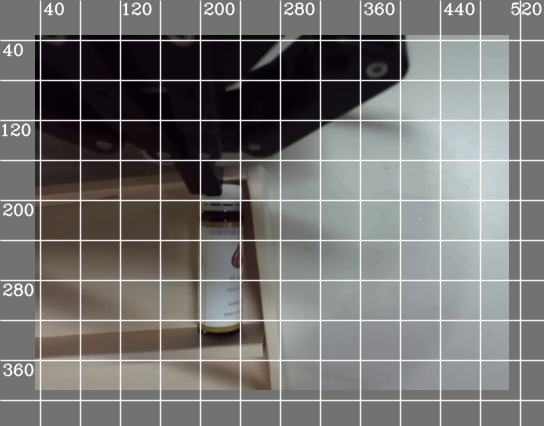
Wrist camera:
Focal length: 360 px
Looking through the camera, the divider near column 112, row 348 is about 20cm away.
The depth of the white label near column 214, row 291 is 19cm.
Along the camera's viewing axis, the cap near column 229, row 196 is 19cm out.
